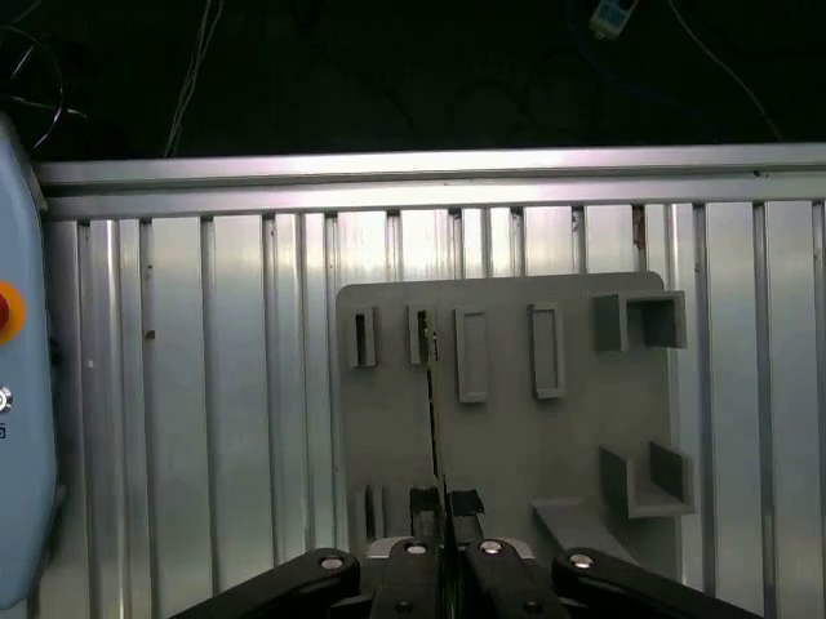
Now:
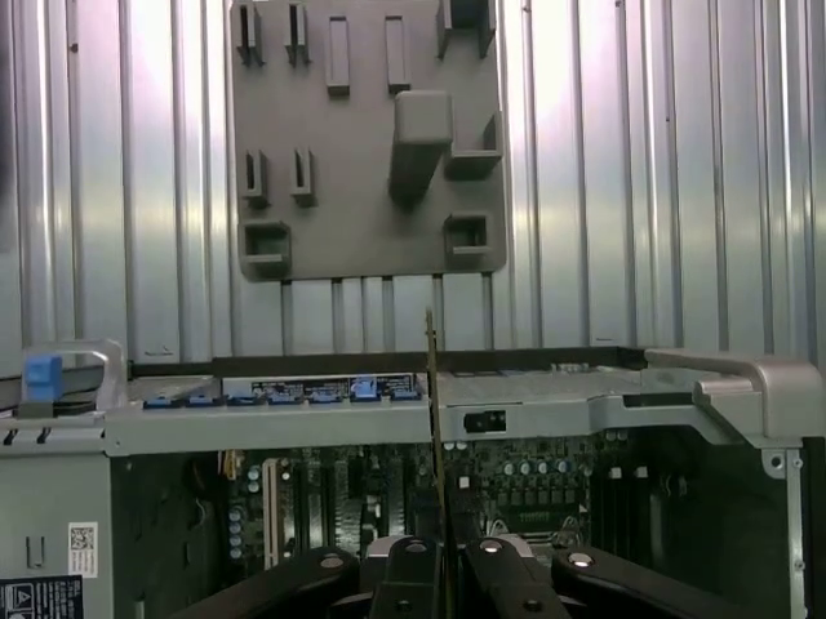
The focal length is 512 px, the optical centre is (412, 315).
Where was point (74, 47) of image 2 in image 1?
[150, 334]
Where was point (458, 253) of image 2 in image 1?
out of view
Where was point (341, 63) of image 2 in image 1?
[477, 369]
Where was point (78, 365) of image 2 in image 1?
out of view
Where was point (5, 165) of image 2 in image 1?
[71, 484]
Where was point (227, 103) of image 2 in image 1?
[332, 407]
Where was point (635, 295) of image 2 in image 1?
out of view
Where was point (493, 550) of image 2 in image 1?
on the gripper
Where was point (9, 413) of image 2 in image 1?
out of view
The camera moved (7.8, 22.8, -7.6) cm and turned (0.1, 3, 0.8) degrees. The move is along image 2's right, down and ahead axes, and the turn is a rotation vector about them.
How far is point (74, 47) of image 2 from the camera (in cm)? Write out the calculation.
In image 1: (150, 334)
Lens distortion: small
Without the rotation = (150, 334) rotated by (-0.1, -3, -0.8) degrees = (115, 339)
Shift in y = 339 - 47 = 292 px
Pixels from centre = 339 - 315 = 24 px
Depth = (focal length * move down - pixels from centre * move ahead) / shift = (512 * 22.8 - 24 * (-7.6)) / 292 = (11673.6 - (-182.4)) / 292 = 11856 / 292 = 40.6 cm
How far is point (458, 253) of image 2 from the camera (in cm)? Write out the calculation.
In image 1: out of view, so can't triangulate
Depth ~ 36.5 cm
